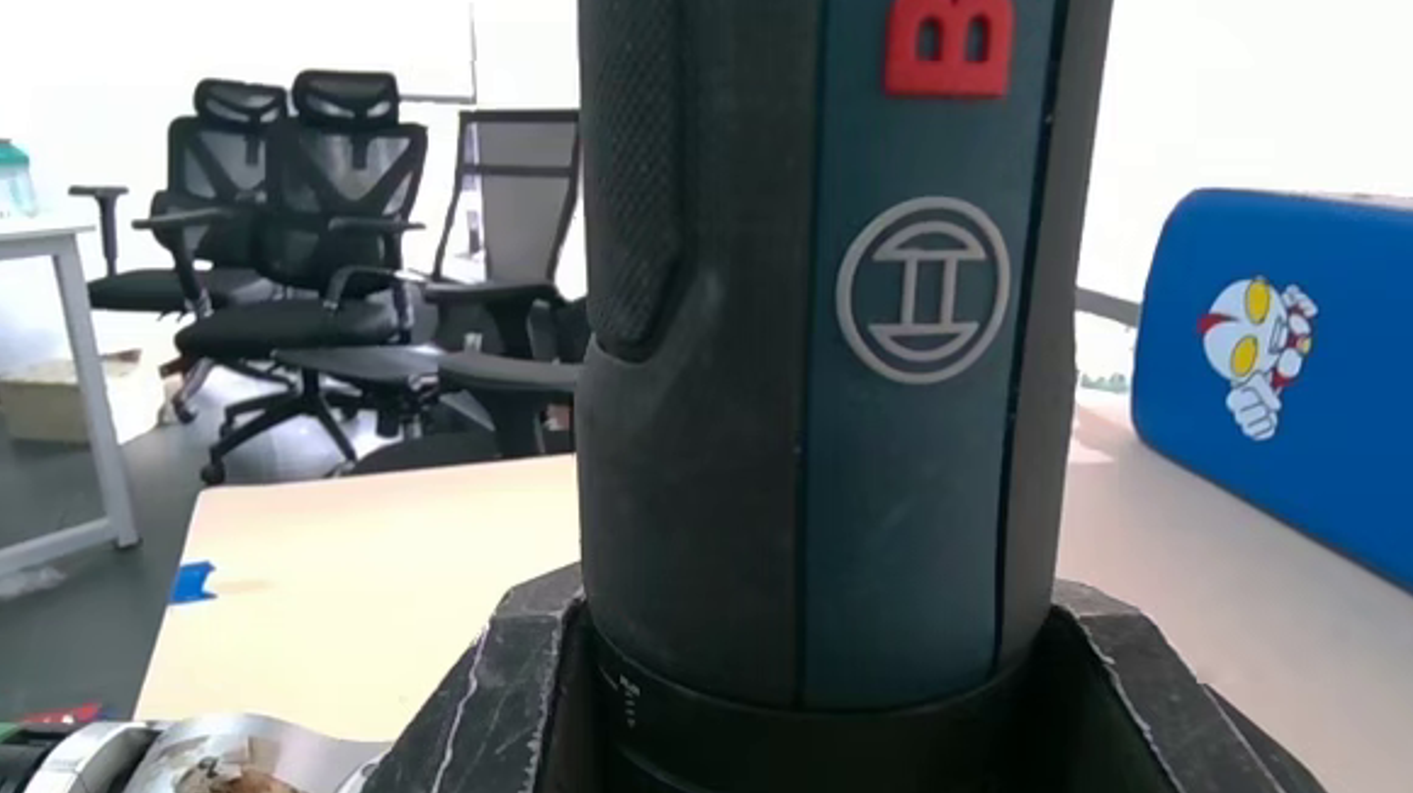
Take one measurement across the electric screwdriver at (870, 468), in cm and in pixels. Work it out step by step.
True size ≈ 3.5 cm
Endpoints: (580, 468), (1061, 468)
Size in the image = 1061 - 580 = 481 px
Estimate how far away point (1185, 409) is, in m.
0.66
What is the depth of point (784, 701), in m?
0.07
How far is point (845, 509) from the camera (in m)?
0.06
